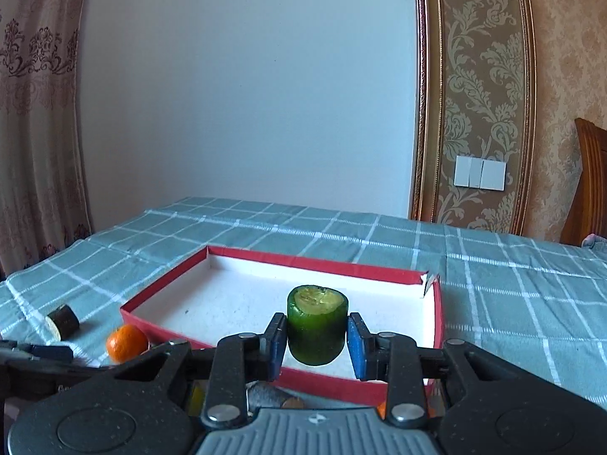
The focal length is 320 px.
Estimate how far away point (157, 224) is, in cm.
62.1
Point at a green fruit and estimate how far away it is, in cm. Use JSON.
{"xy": [316, 309], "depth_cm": 12.1}
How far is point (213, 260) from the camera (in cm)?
43.2
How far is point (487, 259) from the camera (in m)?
0.479
